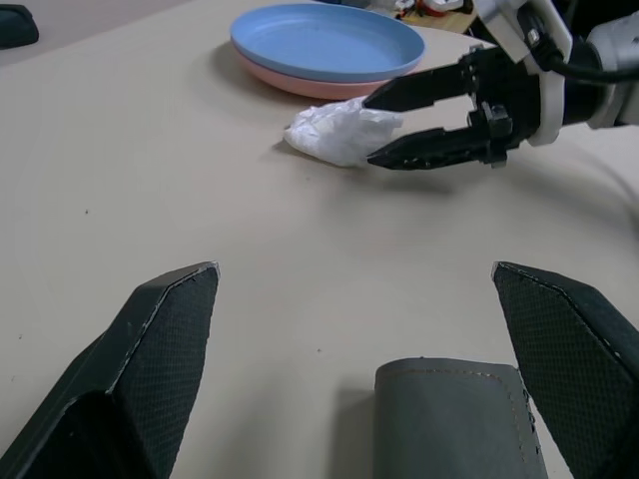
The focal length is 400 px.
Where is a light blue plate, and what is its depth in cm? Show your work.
Position in the image: (320, 42)
Edge pixels: (231, 36), (424, 50)
Size in the image = sqrt((424 - 231)^2 + (50 - 36)^2) = 194 px
Real size ≈ 19.4 cm
Distance = focal length * real size / size in the image = 400 * 19.4 / 194 = 40.0 cm
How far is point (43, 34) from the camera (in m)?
0.43
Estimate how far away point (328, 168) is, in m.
0.29
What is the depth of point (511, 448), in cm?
13.5
